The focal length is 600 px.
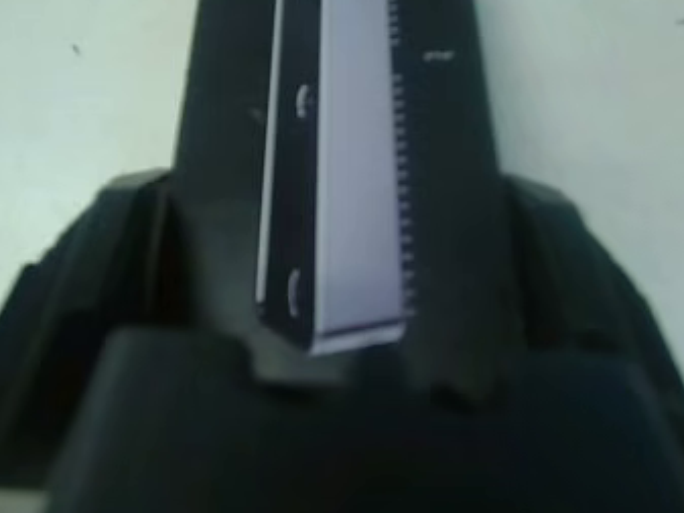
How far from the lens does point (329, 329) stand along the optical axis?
8.9 cm

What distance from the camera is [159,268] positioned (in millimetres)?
95

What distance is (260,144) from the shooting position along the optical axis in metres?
0.10

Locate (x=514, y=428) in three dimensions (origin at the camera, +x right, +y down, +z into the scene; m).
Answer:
(0.015, 0.015, 0.054)

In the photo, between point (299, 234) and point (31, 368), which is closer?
point (31, 368)

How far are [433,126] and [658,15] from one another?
10.1cm

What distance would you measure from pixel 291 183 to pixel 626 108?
0.334 ft

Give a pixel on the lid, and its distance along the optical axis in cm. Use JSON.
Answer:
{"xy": [356, 130], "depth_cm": 10.4}

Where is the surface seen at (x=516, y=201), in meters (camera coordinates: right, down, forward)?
(0.029, -0.009, 0.099)

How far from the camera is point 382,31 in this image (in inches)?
4.43

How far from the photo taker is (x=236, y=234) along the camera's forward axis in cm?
9.7

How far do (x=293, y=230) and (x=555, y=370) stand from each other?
50 millimetres

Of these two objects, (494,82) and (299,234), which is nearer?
(299,234)

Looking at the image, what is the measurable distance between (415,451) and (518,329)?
0.04 metres

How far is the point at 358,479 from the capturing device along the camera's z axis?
49mm

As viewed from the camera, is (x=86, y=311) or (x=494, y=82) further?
(x=494, y=82)

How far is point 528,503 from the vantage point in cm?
4.9

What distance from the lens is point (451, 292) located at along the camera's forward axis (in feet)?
0.30
